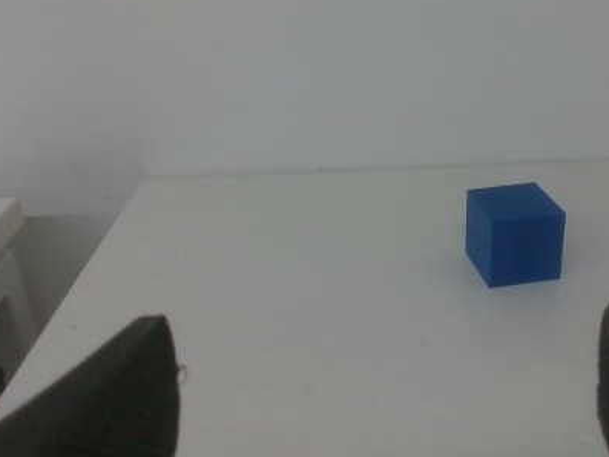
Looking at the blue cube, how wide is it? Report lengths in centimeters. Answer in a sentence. The blue cube is approximately 6.8 cm in width.
